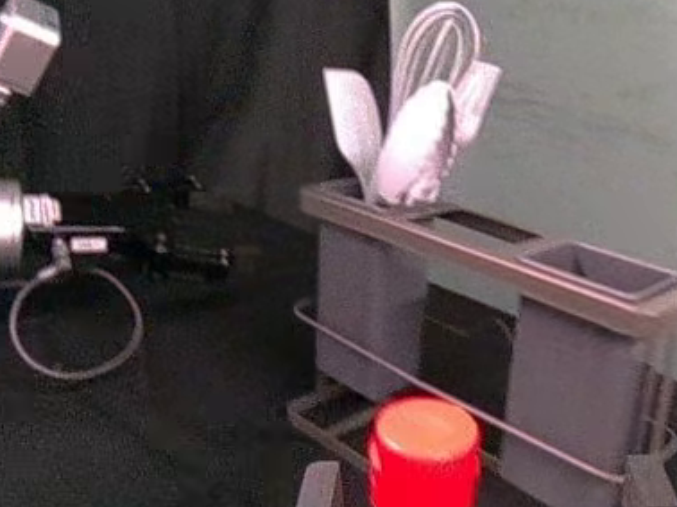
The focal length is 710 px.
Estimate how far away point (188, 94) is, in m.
0.963
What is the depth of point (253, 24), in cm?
98.8
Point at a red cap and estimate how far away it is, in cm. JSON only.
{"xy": [425, 461], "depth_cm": 18.9}
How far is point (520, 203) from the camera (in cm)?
100.4
